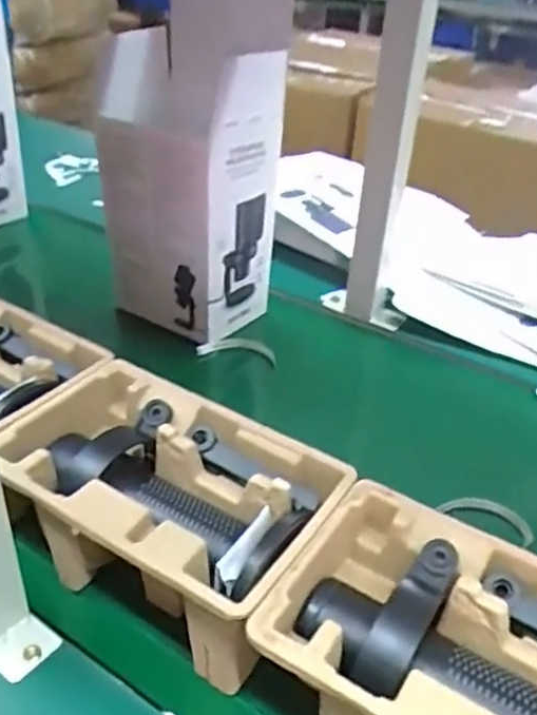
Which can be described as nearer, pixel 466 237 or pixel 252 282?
pixel 252 282

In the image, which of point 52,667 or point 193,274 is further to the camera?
point 193,274

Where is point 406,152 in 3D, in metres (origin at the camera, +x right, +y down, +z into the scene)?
(0.140, -0.208, 0.698)

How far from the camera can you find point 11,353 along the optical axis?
606 millimetres

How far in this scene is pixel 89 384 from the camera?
53.8 centimetres

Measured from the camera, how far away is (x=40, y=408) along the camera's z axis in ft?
1.621

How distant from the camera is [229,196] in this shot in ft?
2.294

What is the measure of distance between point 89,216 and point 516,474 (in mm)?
771

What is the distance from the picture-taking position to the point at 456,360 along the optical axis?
72.7 cm

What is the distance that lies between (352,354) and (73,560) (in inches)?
16.22

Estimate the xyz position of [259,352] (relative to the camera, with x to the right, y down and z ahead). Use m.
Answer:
(-0.011, -0.005, 0.767)

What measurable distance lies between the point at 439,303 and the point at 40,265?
2.171 ft

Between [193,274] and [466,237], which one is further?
[466,237]

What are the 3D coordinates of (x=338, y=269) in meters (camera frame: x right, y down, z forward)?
(0.091, -0.115, 0.893)

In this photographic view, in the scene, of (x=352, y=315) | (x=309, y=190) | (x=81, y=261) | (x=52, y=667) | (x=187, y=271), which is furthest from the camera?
(x=81, y=261)

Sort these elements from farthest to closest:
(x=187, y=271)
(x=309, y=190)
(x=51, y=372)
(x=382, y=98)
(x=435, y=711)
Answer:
(x=309, y=190)
(x=187, y=271)
(x=382, y=98)
(x=51, y=372)
(x=435, y=711)

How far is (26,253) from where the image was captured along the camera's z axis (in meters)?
1.117

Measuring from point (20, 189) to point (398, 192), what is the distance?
0.623m

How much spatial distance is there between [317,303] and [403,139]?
237mm

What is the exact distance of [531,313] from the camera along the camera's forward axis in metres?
0.794

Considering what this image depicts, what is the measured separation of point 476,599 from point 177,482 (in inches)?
8.61

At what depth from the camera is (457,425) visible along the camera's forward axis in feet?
2.378

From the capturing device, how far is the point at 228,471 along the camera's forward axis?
489 millimetres
